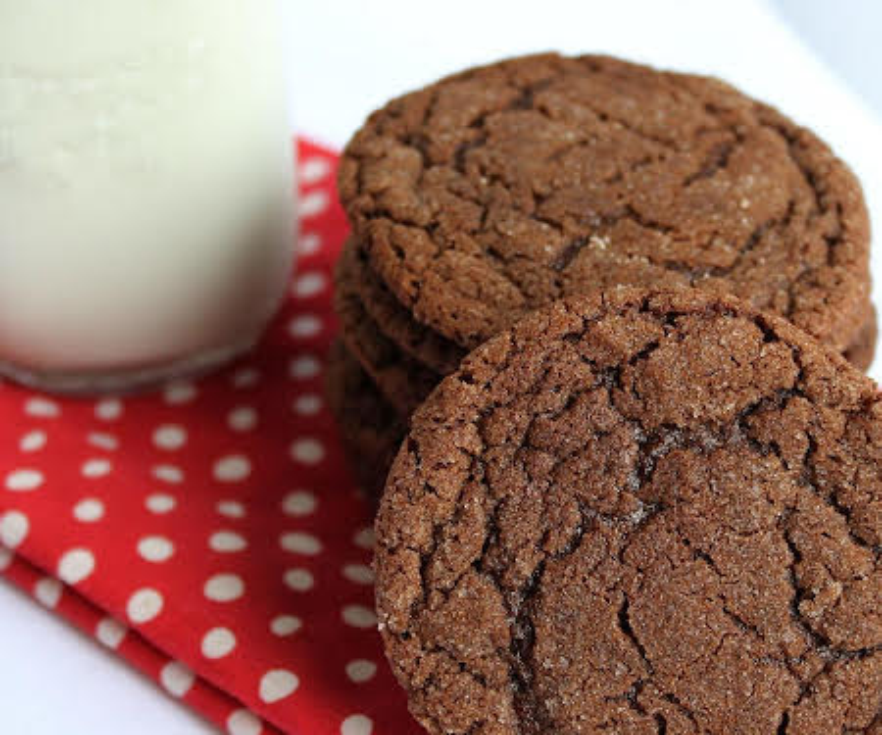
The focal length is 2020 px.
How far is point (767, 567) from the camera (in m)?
0.262
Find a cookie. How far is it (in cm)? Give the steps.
Pixel: (602, 196)
Edge pixels: (340, 177), (865, 216)
Apparent size = √((865 - 340)² + (216 - 177)²) = 526 px
Actual size ≈ 7.8 cm
Distance = focal length · actual size / apparent size = 2020 · 7.8 / 526 = 30.0 cm
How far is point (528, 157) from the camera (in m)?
0.305
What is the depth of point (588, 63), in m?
0.329
